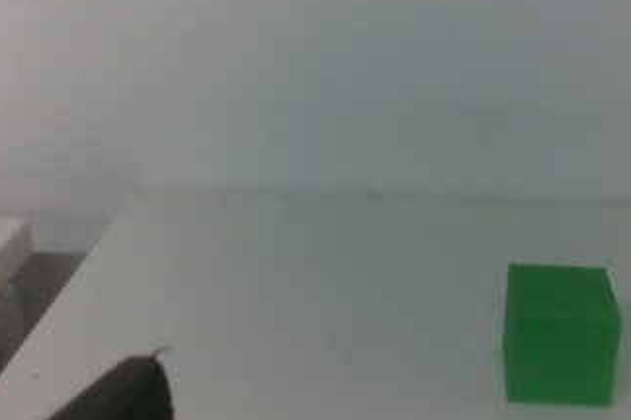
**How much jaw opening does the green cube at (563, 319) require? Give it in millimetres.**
~53mm

